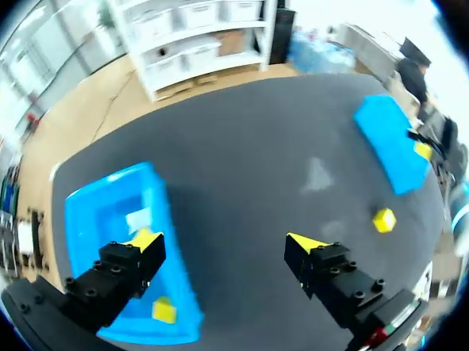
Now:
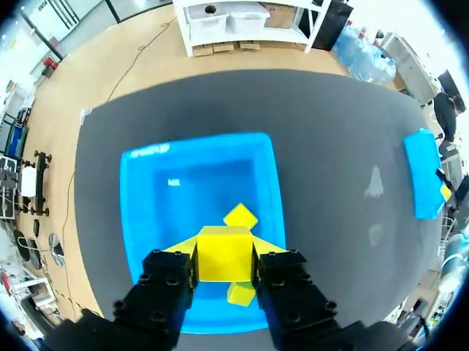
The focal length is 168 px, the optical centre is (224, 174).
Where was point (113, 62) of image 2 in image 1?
[89, 116]
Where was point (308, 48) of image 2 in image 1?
[263, 66]
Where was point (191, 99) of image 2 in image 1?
[120, 144]
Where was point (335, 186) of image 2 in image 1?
[256, 192]
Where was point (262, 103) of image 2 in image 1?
[172, 133]
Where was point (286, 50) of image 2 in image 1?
[243, 74]
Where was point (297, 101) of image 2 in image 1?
[207, 120]
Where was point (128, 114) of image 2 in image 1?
[82, 164]
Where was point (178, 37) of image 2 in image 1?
[141, 84]
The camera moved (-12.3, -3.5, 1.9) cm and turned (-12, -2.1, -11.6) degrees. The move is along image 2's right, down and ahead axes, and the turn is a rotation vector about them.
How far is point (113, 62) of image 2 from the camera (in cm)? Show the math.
Same point in image 1: (89, 116)
Lens distortion: too large to triangulate
Depth ~ 118.5 cm
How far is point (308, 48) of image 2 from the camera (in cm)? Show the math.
Same point in image 1: (263, 66)
Lens distortion: too large to triangulate
Depth ~ 108.4 cm
